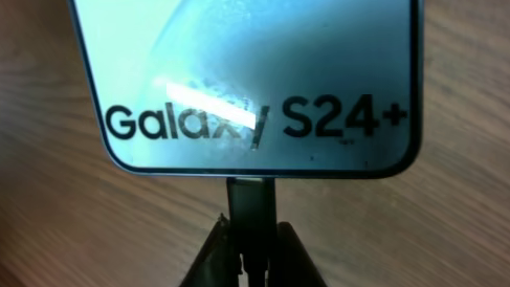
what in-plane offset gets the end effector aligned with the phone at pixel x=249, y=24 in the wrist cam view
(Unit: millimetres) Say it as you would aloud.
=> Left three millimetres; up fifty-nine millimetres
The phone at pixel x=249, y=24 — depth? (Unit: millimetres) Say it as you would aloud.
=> Sixty-nine millimetres
